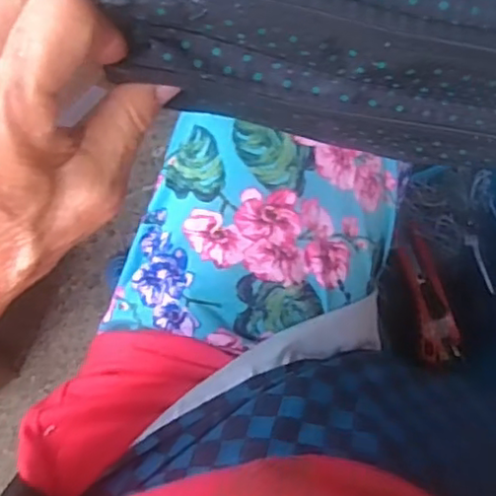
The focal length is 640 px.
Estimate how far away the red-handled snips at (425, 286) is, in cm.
56.0
